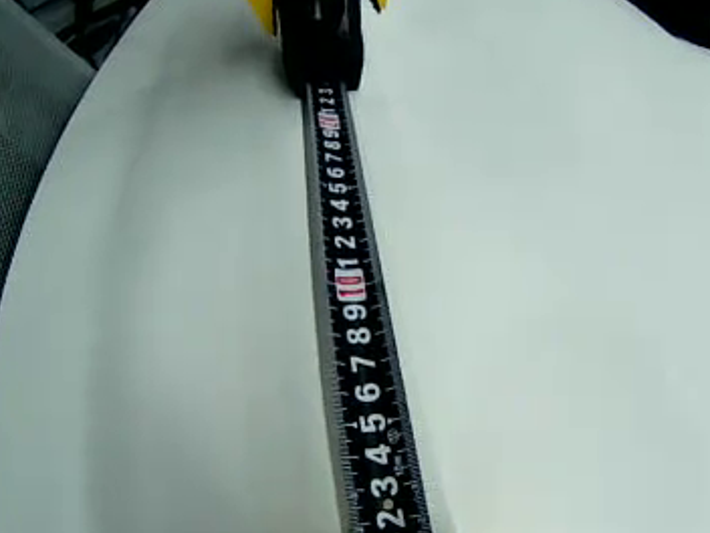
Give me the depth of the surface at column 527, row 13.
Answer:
31.2 cm
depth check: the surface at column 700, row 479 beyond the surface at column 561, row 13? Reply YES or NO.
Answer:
NO
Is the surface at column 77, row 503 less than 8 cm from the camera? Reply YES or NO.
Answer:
NO
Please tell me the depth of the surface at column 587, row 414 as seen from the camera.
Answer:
13.0 cm
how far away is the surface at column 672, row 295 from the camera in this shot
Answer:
15.5 cm
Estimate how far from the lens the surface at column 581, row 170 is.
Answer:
19.7 cm
